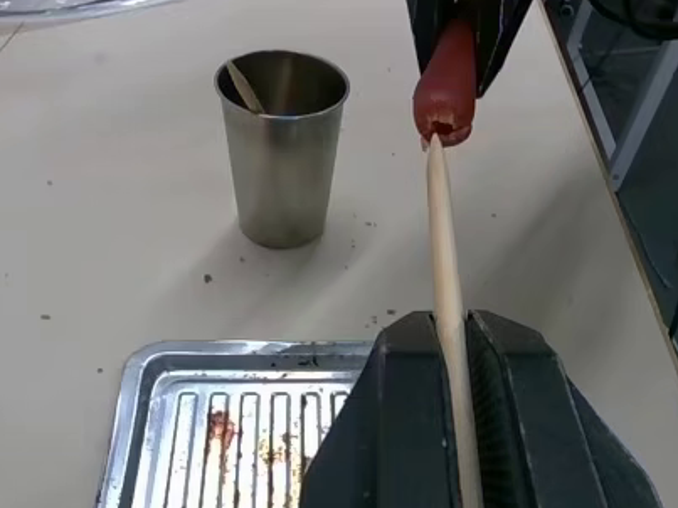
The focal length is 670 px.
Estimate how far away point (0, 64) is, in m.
0.438
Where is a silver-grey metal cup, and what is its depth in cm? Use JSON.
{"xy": [283, 148], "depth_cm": 28.8}
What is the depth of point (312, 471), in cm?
6.8
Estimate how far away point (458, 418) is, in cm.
8.2
